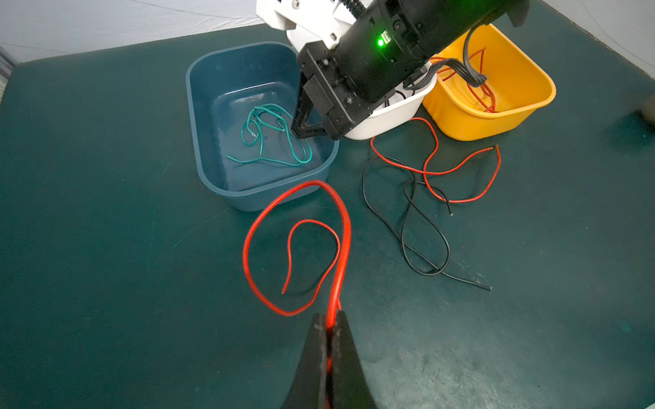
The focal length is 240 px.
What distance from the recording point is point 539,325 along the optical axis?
0.859 feet

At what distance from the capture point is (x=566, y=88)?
430mm

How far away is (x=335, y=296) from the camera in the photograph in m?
0.089

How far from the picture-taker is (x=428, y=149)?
1.184 ft

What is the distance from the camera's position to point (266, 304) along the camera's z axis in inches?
10.24

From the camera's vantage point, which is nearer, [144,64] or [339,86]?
[339,86]

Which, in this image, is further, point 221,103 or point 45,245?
point 221,103

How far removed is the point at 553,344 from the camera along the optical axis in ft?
0.837

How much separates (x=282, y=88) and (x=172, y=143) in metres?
0.194

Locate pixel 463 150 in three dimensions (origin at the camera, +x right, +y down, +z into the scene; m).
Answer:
(0.208, -0.079, 0.362)

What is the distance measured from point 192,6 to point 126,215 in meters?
0.409

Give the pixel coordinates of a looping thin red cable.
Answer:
(247, 247)

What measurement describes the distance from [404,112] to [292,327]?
0.973 feet

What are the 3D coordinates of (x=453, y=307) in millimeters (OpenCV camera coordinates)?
(140, 106, 267)

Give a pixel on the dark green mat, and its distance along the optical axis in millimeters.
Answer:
(101, 247), 281 millimeters

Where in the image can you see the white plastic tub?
(389, 118)

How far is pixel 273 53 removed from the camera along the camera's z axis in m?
0.365

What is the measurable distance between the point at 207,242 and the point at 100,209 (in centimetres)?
15.4

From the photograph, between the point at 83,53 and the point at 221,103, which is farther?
the point at 83,53

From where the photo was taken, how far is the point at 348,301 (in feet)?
0.873
